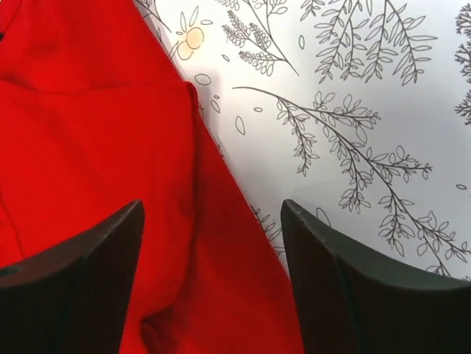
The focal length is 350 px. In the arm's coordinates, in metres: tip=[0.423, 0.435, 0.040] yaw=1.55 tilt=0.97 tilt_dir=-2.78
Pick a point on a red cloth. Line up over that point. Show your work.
Red cloth: pixel (69, 122)
Going straight down, the gripper lands at: (224, 204)
Offset right in the picture ≈ -0.099 m
Offset up in the picture ≈ 0.042 m
Picture right, in the arm's axes = (cos(yaw), sin(yaw)) = (cos(1.55), sin(1.55)) = (0.021, 1.000)
Picture up, in the arm's axes = (-sin(yaw), cos(yaw)) = (-1.000, 0.021)
Move = offset right · picture right + offset up · picture up = -0.099 · (0.021, 1.000) + 0.042 · (-1.000, 0.021) = (-0.044, -0.098) m
New position = tip + move = (0.423, 0.435) + (-0.044, -0.098) = (0.379, 0.337) m
Length of the move = √((-0.044)² + (-0.098)²) = 0.107 m
Lined up to begin with (within 0.02 m)? 0.107 ≥ 0.02, so no
